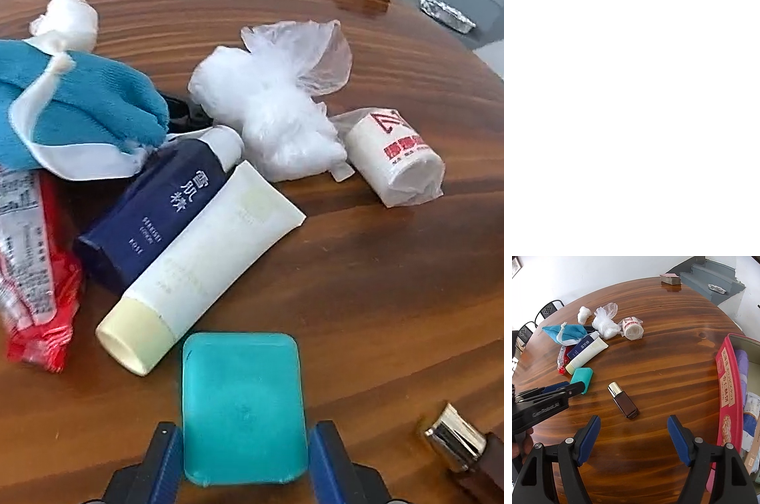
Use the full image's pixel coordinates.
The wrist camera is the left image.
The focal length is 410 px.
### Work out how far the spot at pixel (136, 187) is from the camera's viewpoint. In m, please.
The depth is 0.151 meters.

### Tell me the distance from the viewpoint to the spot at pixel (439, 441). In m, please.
Roughly 0.125 meters from the viewpoint.

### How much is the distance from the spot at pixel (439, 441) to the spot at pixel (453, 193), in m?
Roughly 0.158 meters.

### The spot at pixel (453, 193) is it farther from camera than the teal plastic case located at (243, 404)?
yes

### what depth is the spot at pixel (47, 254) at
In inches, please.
Roughly 5.2 inches.

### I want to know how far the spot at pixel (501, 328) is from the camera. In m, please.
Approximately 0.178 meters.

